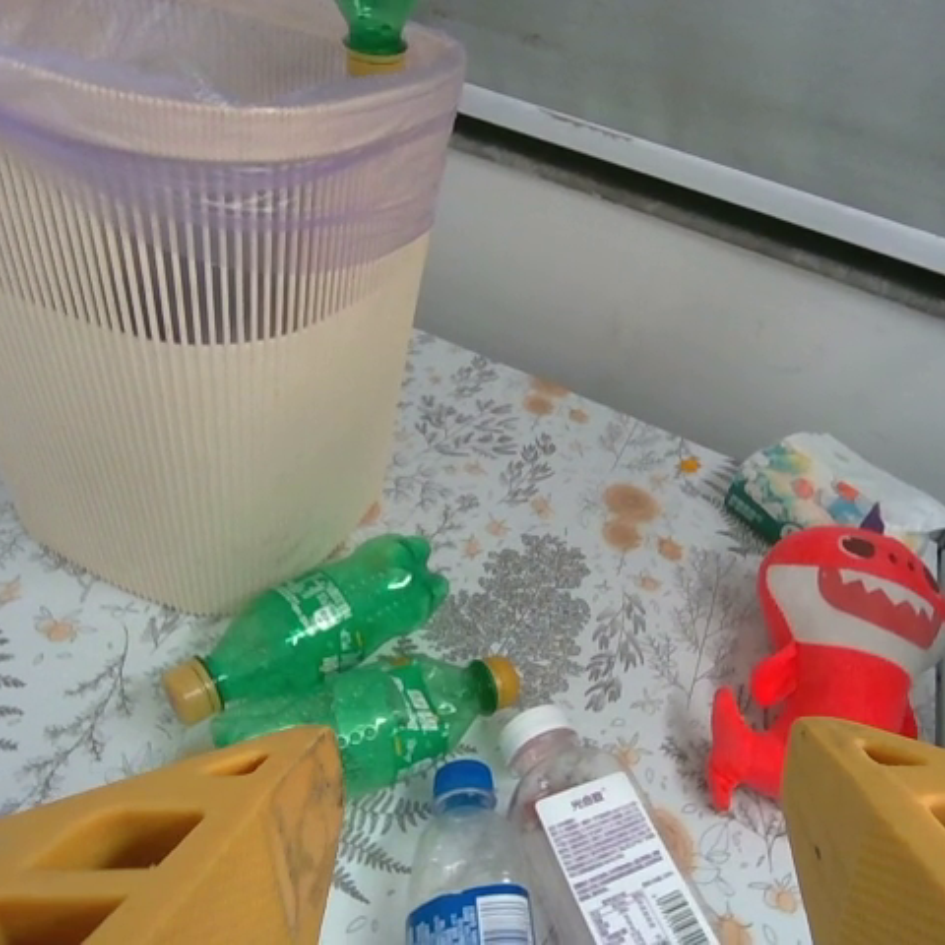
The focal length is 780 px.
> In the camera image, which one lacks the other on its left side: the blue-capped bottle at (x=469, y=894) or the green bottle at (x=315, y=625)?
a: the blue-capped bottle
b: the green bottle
b
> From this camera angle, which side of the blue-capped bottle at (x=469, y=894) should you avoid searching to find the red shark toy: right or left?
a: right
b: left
b
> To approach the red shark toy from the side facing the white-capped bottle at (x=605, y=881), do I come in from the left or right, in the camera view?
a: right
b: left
b
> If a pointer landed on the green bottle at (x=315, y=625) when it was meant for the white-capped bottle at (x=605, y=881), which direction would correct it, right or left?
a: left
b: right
b
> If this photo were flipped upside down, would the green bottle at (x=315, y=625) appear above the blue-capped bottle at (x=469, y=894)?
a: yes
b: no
b
